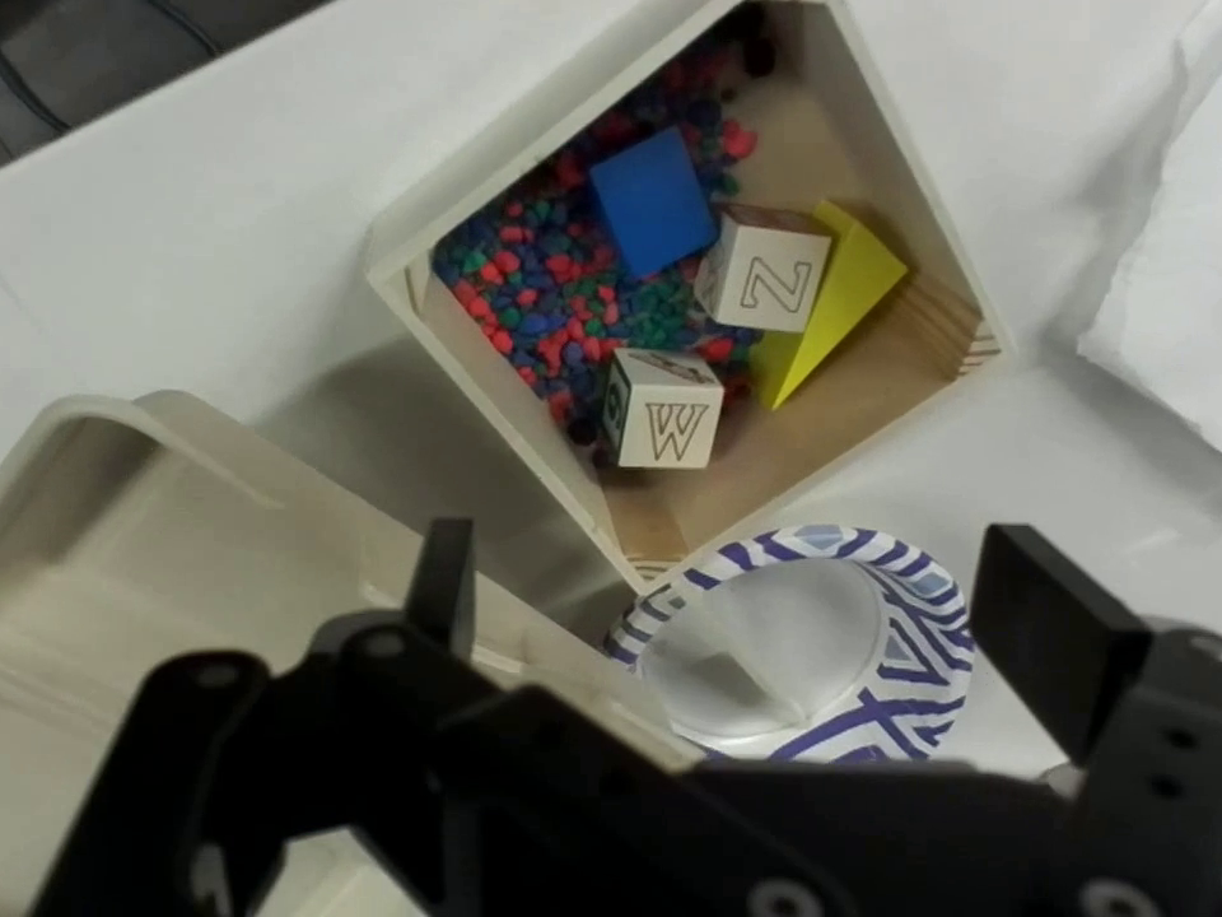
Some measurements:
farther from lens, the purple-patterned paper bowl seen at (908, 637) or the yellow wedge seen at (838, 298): The purple-patterned paper bowl.
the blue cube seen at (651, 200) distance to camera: 273 millimetres.
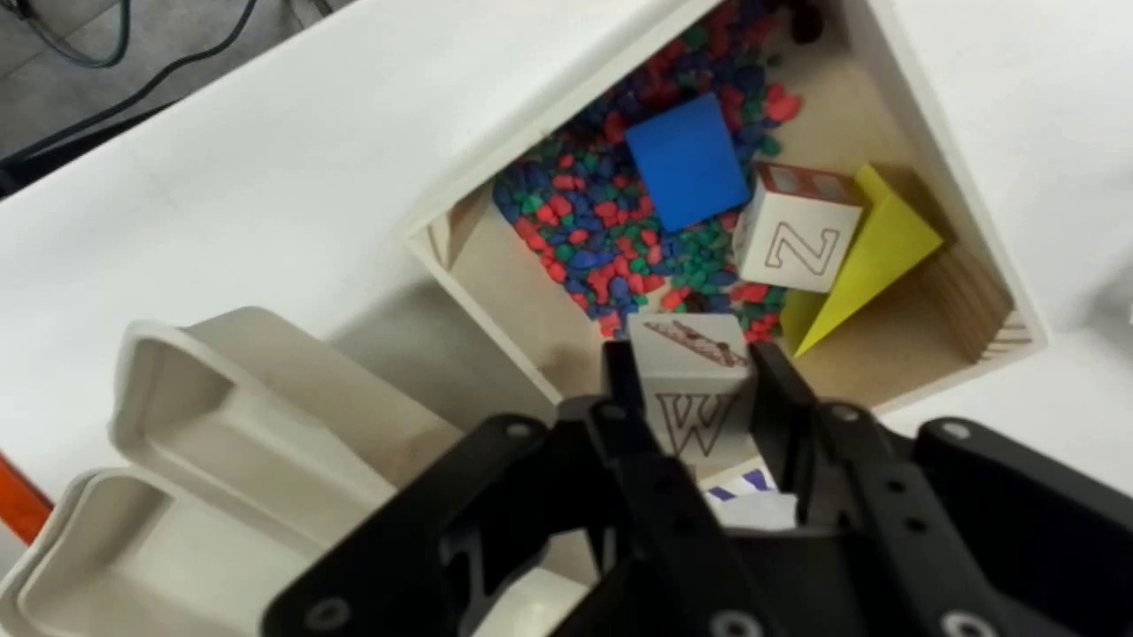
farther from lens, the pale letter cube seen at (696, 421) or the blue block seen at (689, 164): The blue block.
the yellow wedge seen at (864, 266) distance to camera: 204 millimetres.
